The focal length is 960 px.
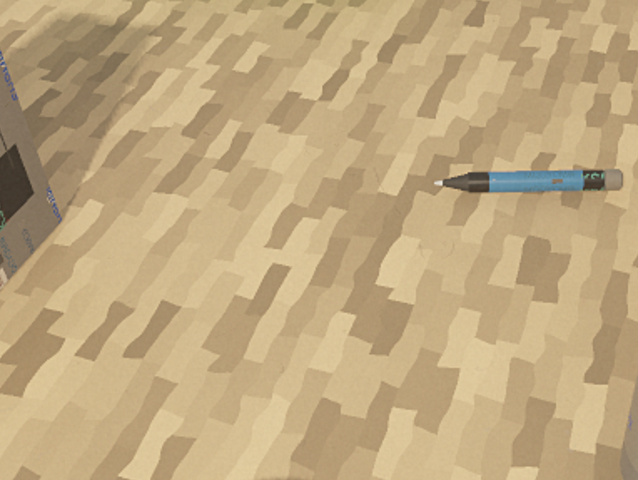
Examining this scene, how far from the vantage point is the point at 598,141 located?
0.505 meters

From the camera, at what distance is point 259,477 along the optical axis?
1.221ft

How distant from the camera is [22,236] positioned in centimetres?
46.8

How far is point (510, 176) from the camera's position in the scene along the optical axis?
474 millimetres

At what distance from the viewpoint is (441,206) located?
478 millimetres

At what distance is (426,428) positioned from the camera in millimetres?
381

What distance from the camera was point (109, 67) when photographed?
60.0 centimetres
